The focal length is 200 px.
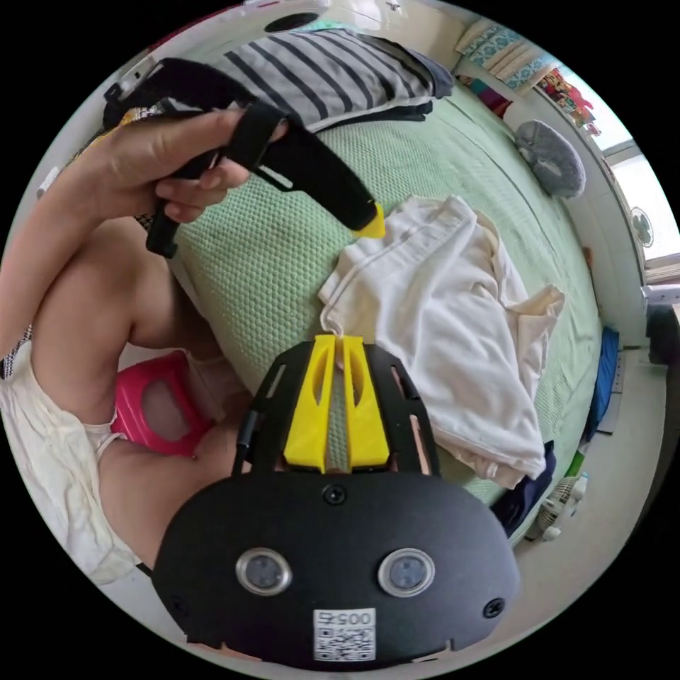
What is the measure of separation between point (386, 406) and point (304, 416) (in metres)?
0.03

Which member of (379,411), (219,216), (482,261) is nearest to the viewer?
(379,411)

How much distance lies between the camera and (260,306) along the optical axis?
0.612 ft

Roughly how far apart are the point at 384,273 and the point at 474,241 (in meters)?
0.16

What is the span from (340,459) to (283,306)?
173 millimetres

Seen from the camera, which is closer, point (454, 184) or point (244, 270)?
point (244, 270)

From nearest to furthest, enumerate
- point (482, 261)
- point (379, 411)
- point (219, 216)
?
1. point (379, 411)
2. point (219, 216)
3. point (482, 261)

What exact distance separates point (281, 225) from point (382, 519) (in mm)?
244

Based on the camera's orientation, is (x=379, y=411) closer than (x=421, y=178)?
Yes

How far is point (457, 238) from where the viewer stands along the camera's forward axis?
0.20 m

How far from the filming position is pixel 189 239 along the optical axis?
7.22 inches

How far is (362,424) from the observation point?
0.230ft

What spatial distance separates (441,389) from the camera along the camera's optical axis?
0.646 ft

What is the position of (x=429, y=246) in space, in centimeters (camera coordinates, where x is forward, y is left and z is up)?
(19.9, -10.0, 11.3)

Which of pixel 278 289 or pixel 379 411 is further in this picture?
pixel 278 289

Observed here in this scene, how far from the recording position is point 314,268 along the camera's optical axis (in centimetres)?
19.2

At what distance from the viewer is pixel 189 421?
522 mm

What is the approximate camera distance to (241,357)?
195 millimetres

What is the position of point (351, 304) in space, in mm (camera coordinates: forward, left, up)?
(187, -9, 39)

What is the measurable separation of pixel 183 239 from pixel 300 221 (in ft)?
0.53

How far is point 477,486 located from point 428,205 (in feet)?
1.43

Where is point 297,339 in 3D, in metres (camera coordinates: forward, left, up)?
(0.190, 0.044, 0.005)

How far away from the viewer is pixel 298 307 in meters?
0.19
